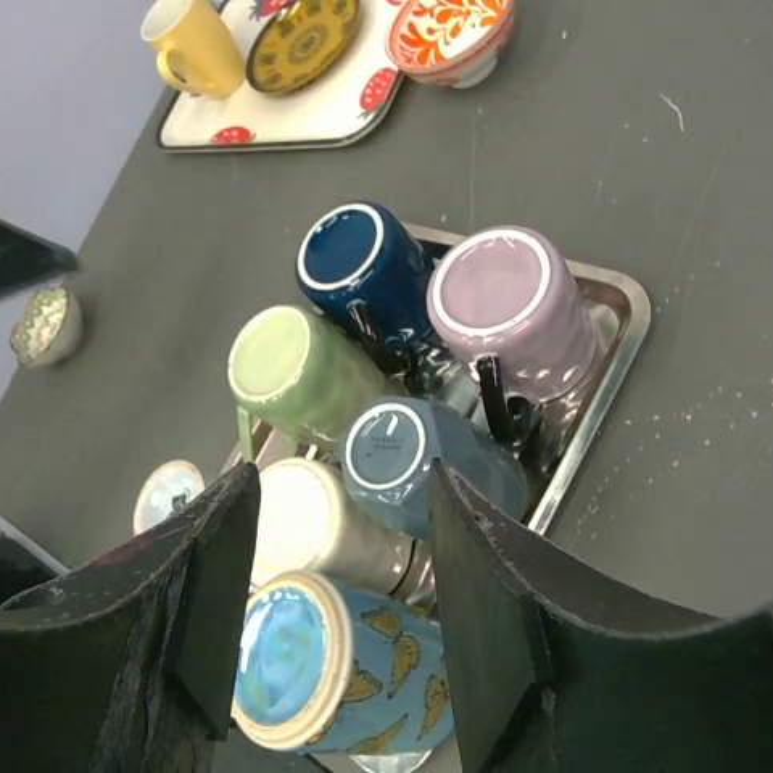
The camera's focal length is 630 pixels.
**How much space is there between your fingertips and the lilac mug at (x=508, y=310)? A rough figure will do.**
23 centimeters

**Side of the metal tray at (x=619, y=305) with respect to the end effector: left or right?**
right

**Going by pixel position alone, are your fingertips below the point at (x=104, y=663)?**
no

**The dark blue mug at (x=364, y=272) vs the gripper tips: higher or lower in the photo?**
higher

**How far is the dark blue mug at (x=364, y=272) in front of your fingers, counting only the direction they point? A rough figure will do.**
25 centimeters

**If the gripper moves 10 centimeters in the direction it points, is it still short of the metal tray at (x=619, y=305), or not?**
yes

